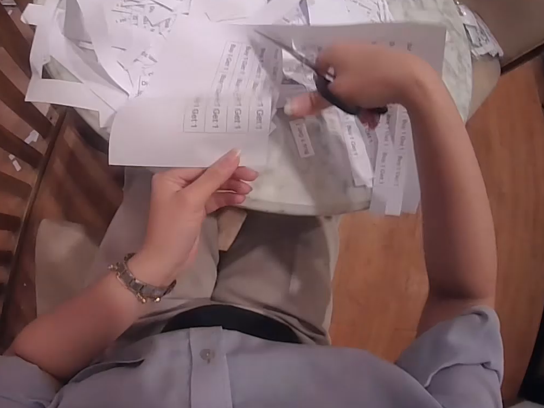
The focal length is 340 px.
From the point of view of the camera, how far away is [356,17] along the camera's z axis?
15.06 inches

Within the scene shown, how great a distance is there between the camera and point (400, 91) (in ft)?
0.69

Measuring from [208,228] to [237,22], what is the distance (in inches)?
10.66

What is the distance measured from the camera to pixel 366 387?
0.22 meters

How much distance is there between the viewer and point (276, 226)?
44.1 cm

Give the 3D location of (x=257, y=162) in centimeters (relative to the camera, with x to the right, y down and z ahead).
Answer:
(-1.1, -3.3, 26.4)

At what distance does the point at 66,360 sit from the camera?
0.23 meters

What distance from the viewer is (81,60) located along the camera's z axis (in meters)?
0.28

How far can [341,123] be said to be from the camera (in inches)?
13.96

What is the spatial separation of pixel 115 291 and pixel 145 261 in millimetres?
37

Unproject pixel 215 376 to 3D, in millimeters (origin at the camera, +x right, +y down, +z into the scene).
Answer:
(-37, 142, 246)

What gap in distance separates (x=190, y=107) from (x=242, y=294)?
10.71 inches

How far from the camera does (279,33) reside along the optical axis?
0.30 metres

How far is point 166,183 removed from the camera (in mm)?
250

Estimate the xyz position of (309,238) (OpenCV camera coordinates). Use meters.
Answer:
(0.050, 0.044, 0.435)

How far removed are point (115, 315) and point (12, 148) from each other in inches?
27.81
